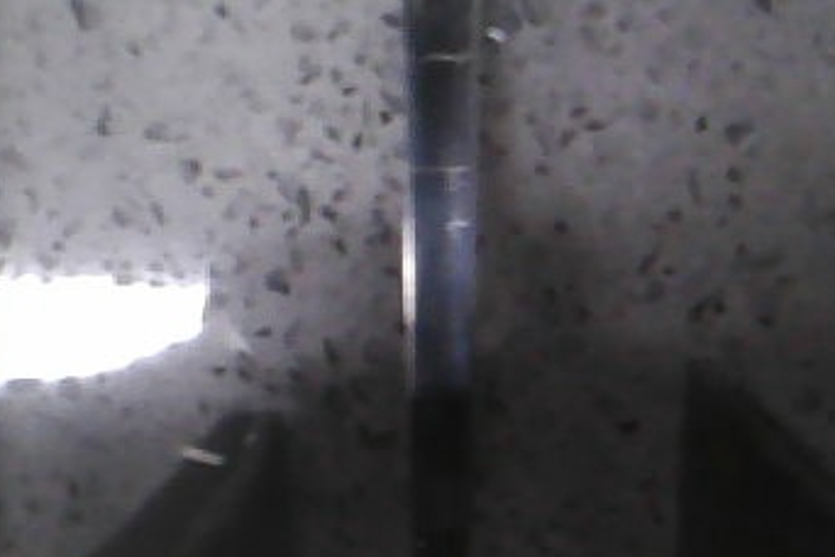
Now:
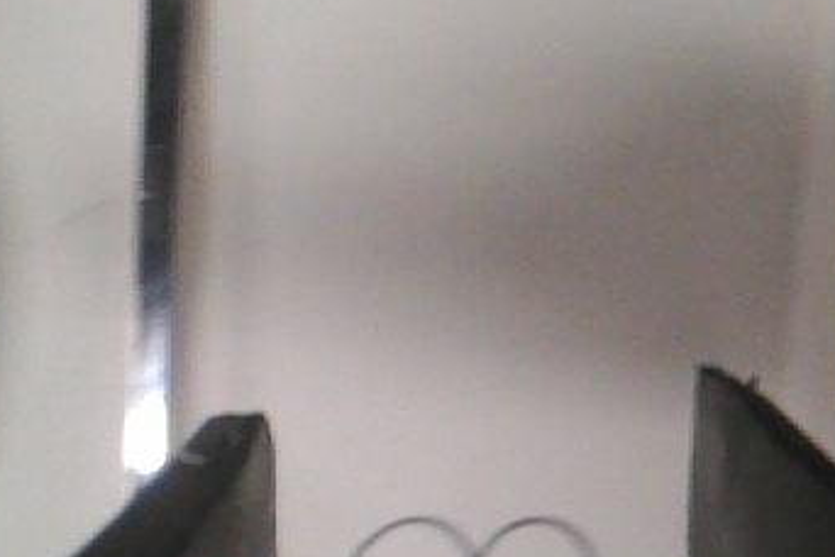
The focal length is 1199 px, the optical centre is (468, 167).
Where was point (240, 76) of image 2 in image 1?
out of view
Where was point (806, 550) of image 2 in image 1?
on the gripper
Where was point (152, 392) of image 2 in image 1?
out of view
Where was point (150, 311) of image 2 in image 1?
out of view
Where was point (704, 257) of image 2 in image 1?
out of view
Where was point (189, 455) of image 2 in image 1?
on the gripper
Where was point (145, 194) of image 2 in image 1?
out of view
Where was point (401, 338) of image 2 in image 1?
out of view
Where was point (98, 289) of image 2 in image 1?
out of view
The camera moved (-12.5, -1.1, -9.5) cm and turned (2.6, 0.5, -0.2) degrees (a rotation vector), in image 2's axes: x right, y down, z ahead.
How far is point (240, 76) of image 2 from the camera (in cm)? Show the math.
In image 1: out of view, so can't triangulate
Estimated depth ≈ 21.3 cm
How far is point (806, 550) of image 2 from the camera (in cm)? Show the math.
In image 1: it moves with the camera, so can't triangulate
Estimated depth ≈ 8.6 cm
